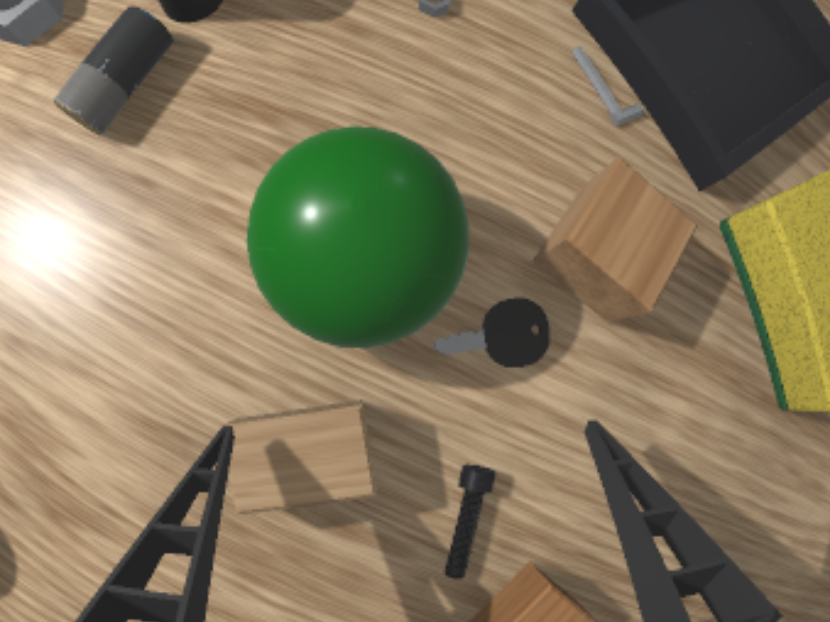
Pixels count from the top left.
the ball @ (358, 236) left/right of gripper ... left
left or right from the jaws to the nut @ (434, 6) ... right
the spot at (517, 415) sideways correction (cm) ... right by 4.2
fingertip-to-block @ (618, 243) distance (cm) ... 8.7
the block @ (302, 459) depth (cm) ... 15.8
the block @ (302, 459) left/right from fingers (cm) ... left by 3.3
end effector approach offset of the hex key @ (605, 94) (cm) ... 10.9
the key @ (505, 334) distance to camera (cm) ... 18.8
